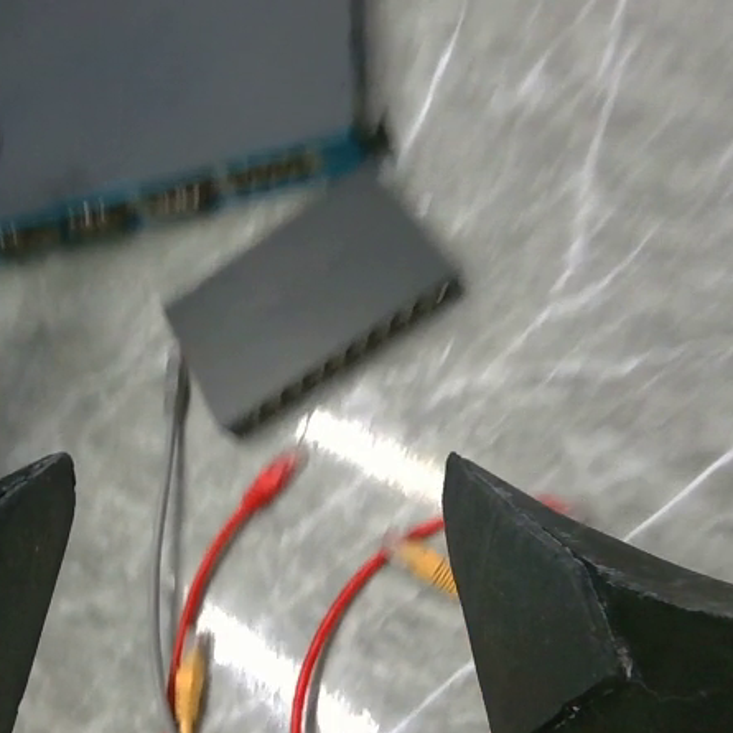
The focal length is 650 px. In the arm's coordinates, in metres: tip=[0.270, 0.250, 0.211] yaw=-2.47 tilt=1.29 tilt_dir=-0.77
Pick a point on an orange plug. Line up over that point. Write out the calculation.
Orange plug: pixel (425, 569)
Going straight down, the gripper lands at: (424, 567)
Error right in the picture ≈ 0.001 m
Error up in the picture ≈ -0.001 m
Picture right, in the arm's axes = (cos(yaw), sin(yaw)) = (cos(-2.47), sin(-2.47)) = (-0.783, -0.622)
Picture up, in the arm's axes = (-sin(yaw), cos(yaw)) = (0.622, -0.783)
Move = error right · picture right + error up · picture up = 0.001 · (-0.783, -0.622) + (-0.001) · (0.622, -0.783) = (-0.001, 0.000) m
New position = tip + move = (0.270, 0.250) + (-0.001, 0.000) = (0.269, 0.250) m
Distance to move = √((-0.001)² + 0.000²) = 0.001 m
Lined up already (within 0.02 m)? 0.001 < 0.02, so yes
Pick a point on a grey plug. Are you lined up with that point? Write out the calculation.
Grey plug: pixel (173, 382)
Going straight down, the gripper lands at: (424, 567)
Error right in the picture ≈ -0.152 m
Error up in the picture ≈ 0.122 m
Picture right, in the arm's axes = (cos(yaw), sin(yaw)) = (cos(-2.47), sin(-2.47)) = (-0.783, -0.622)
Picture up, in the arm's axes = (-sin(yaw), cos(yaw)) = (0.622, -0.783)
Move = error right · picture right + error up · picture up = -0.152 · (-0.783, -0.622) + 0.122 · (0.622, -0.783) = (0.195, -0.001) m
New position = tip + move = (0.270, 0.250) + (0.195, -0.001) = (0.465, 0.249) m
Distance to move = √(0.195² + (-0.001)²) = 0.195 m
Lined up (within 0.02 m)? 0.195 ≥ 0.02, so no
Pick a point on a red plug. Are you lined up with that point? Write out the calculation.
Red plug: pixel (269, 481)
Going straight down, the gripper lands at: (424, 567)
Error right in the picture ≈ -0.083 m
Error up in the picture ≈ 0.051 m
Picture right, in the arm's axes = (cos(yaw), sin(yaw)) = (cos(-2.47), sin(-2.47)) = (-0.783, -0.622)
Picture up, in the arm's axes = (-sin(yaw), cos(yaw)) = (0.622, -0.783)
Move = error right · picture right + error up · picture up = -0.083 · (-0.783, -0.622) + 0.051 · (0.622, -0.783) = (0.097, 0.012) m
New position = tip + move = (0.270, 0.250) + (0.097, 0.012) = (0.367, 0.262) m
Distance to move = √(0.097² + 0.012²) = 0.098 m
Lined up (within 0.02 m)? 0.098 ≥ 0.02, so no
